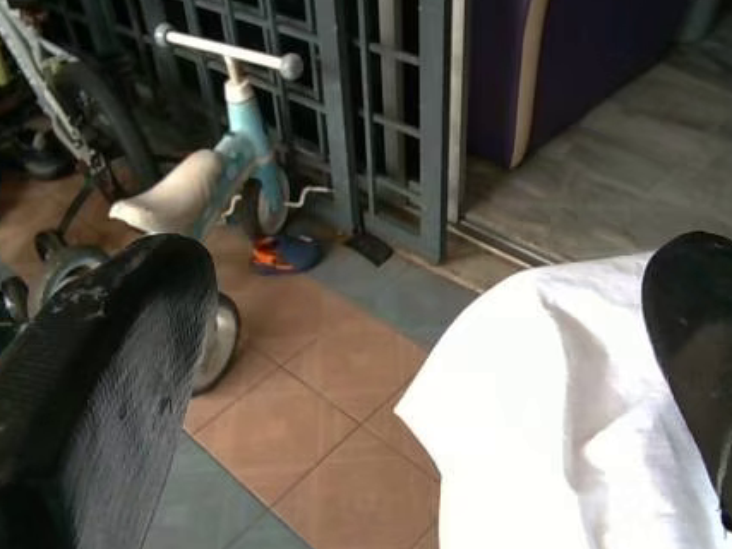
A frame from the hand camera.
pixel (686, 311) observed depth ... 3.5 inches.
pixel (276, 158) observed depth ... 51.1 inches.
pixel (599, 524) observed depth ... 11.1 inches.
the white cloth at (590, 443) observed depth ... 12.1 inches.
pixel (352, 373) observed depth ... 44.5 inches.
